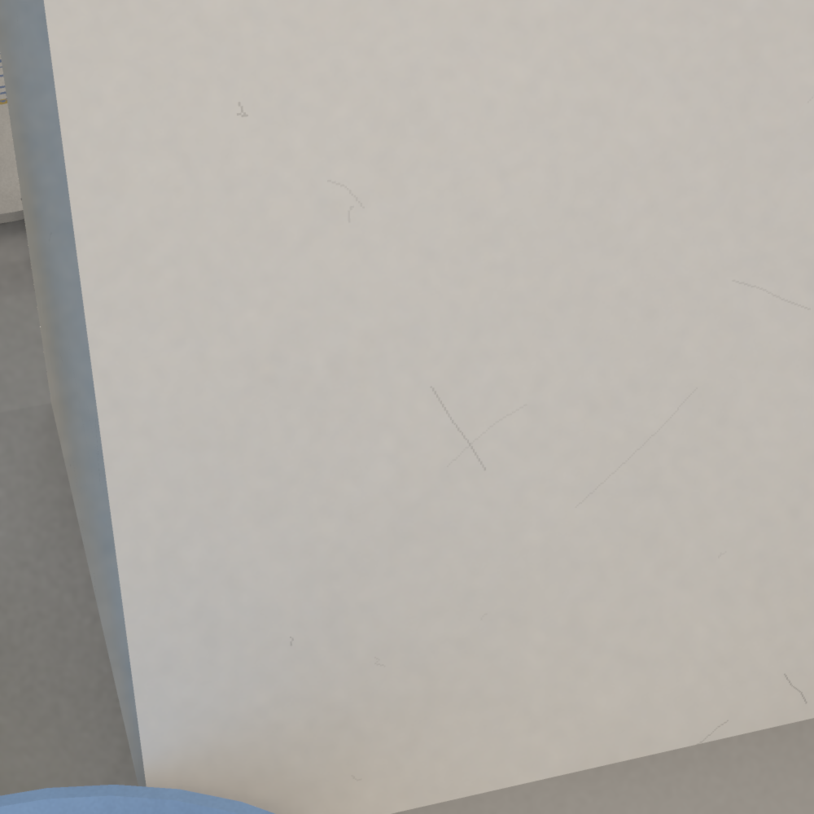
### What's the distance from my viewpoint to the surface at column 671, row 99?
274 mm

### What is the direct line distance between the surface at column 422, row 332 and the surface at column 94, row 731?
132 mm

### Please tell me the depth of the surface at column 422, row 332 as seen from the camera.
281 mm

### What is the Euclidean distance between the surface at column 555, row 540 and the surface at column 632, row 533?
16 mm

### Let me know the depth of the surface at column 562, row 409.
297 mm

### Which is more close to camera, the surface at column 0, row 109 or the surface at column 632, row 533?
the surface at column 632, row 533

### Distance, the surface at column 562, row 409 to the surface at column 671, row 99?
59 mm

